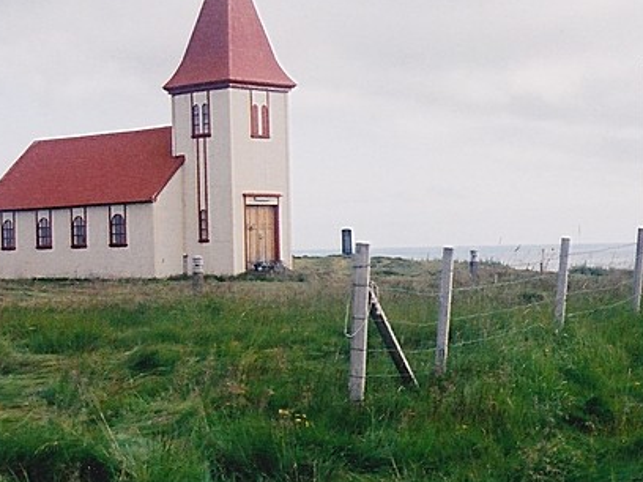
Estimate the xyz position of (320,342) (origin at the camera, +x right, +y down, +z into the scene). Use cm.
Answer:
(-1, 107, 1125)

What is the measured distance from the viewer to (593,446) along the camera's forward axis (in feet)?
24.7

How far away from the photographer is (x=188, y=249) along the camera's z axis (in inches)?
1287

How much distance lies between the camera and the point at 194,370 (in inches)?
372

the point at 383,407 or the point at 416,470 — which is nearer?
the point at 416,470

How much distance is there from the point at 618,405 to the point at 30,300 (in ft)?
44.2

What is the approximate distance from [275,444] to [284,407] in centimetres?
118

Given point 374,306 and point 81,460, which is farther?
point 374,306

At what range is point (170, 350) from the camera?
34.8 feet

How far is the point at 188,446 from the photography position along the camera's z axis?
6804 millimetres

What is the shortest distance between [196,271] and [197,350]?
15.2 m

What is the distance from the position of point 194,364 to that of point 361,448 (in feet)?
10.3

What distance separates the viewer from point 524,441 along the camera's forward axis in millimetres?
7467

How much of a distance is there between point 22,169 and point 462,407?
3086 centimetres

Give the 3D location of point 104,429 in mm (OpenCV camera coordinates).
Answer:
(-1460, 1269, 7101)

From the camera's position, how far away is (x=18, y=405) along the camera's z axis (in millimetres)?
8578

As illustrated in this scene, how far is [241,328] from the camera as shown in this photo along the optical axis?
1220 centimetres

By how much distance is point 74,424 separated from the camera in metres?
7.36

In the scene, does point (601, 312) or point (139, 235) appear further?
point (139, 235)

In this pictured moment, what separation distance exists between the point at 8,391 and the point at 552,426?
4.65 meters

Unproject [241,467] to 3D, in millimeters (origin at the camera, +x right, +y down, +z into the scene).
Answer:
(-505, 1434, 6724)

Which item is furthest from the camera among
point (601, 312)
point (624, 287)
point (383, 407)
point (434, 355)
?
point (624, 287)

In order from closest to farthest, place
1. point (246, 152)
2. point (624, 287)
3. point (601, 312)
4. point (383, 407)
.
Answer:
1. point (383, 407)
2. point (601, 312)
3. point (624, 287)
4. point (246, 152)
